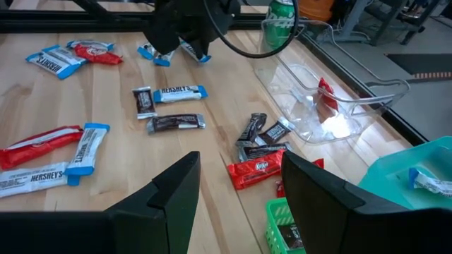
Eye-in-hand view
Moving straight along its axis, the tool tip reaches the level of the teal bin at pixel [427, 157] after 242 mm.
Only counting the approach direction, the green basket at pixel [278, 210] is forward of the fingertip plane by 109 mm.
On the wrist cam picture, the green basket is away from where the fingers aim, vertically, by 121 mm down.
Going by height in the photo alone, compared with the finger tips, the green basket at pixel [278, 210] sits lower.
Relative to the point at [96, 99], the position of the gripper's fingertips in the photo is lower.
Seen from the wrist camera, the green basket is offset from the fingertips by 48 mm right.
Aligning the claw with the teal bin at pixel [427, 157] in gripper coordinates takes 326 mm right and 128 mm down.
